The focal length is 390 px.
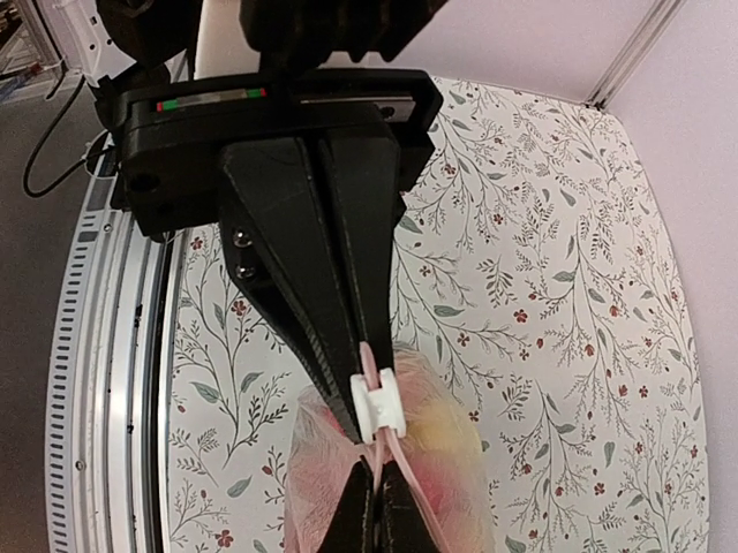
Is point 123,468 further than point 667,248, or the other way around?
point 667,248

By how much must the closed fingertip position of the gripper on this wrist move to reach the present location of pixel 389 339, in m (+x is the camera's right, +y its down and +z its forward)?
(0.003, -0.037, -0.001)

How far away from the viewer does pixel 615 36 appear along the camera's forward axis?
0.522 metres

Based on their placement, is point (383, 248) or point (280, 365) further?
point (280, 365)

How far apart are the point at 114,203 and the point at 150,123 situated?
1.389 ft

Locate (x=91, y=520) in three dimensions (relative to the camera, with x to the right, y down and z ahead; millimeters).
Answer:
(-289, 255, 278)

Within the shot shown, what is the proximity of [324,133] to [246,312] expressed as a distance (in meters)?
0.327

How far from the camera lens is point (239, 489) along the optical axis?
32.3cm

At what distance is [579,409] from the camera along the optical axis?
1.298ft

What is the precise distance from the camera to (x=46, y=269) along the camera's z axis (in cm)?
36.9

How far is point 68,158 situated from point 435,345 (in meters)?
0.554

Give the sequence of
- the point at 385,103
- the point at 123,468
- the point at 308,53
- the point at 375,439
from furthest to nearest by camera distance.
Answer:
the point at 123,468 → the point at 385,103 → the point at 375,439 → the point at 308,53

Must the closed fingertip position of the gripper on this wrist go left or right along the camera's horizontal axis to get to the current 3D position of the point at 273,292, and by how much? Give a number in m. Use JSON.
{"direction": "left", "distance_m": 0.033}

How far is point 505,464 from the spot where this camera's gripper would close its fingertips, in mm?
339

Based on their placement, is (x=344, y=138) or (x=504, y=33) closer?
(x=344, y=138)

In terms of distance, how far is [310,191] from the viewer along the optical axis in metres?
0.090

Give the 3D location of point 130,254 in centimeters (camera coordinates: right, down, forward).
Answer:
(-27.7, -2.3, 39.6)

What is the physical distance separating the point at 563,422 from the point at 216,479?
0.374 metres

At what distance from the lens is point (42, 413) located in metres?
0.309

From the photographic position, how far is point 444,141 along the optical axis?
517 millimetres

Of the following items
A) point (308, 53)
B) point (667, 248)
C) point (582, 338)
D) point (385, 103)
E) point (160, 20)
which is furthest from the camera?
point (667, 248)

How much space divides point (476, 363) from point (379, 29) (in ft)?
1.264

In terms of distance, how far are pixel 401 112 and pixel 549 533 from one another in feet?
1.456

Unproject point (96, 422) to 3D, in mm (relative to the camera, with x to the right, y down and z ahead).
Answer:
(-286, 155, 320)

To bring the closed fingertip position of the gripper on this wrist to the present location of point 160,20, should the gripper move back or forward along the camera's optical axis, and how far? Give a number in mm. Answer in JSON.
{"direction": "forward", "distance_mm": 52}

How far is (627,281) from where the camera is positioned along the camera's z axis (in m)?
0.474

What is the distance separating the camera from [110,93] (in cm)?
30.6
